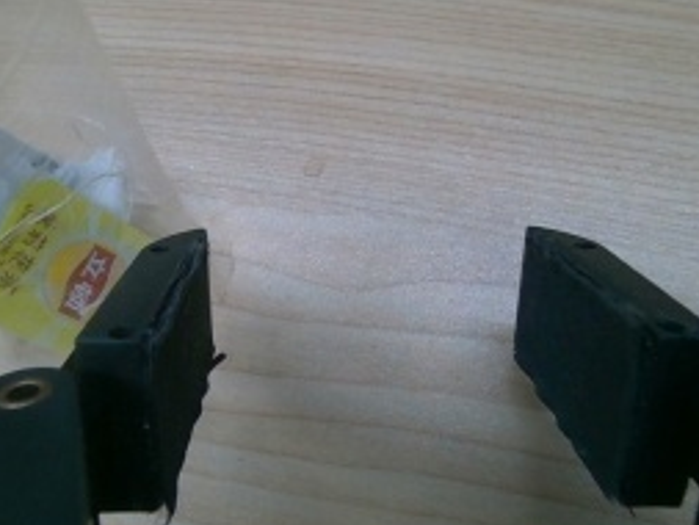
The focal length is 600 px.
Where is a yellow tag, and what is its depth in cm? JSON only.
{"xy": [48, 266], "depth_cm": 11.1}
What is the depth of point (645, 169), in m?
0.127
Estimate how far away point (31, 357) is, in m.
0.129
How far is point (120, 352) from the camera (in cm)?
6.4
